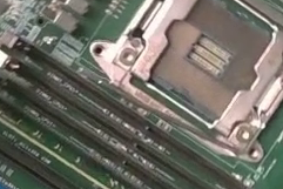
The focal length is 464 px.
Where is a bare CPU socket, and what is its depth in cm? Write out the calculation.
Pixel: (214, 56)
Endpoints: (137, 10), (280, 103)
Size in pixels = √((280 − 137)² + (103 − 10)²) = 171 px
True size ≈ 8.5 cm
Distance = focal length × true size / size in pixels = 464 × 8.5 / 171 = 23.1 cm
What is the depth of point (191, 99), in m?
0.231
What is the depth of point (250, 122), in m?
0.231
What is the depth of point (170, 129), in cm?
23.4
